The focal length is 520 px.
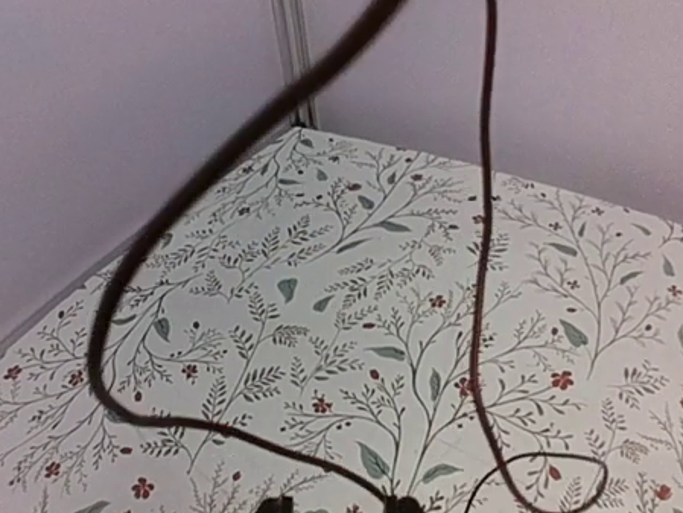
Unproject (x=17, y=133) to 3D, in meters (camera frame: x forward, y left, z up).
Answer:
(0.420, 0.309, 0.118)

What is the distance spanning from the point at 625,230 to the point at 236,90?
0.509m

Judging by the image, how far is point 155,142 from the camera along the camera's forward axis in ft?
1.876

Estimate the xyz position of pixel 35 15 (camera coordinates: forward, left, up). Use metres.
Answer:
(0.393, 0.286, 0.225)

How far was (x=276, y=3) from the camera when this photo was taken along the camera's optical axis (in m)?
0.661

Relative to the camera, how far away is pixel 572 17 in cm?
48.9

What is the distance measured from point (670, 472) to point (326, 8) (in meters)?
0.657

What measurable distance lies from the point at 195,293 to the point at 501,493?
31.9 centimetres

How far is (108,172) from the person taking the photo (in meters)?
0.528

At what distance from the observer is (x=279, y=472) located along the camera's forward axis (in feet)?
1.070

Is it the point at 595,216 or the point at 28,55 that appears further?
the point at 595,216

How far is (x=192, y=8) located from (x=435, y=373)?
1.590 feet

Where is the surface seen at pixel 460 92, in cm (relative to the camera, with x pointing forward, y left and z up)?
(62.2, -15.0, 20.7)

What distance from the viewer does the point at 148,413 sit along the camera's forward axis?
1.213 ft

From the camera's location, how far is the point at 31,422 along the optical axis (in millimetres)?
364

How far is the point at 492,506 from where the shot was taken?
0.293m

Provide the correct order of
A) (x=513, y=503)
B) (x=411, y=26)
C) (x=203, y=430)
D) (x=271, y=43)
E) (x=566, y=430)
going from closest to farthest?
(x=513, y=503) → (x=566, y=430) → (x=203, y=430) → (x=411, y=26) → (x=271, y=43)

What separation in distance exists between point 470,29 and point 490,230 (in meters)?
0.249

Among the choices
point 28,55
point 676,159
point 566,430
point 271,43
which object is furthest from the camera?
point 271,43

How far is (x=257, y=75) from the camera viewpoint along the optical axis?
68.5cm

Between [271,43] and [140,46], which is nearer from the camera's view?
[140,46]

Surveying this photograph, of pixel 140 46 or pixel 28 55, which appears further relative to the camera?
pixel 140 46
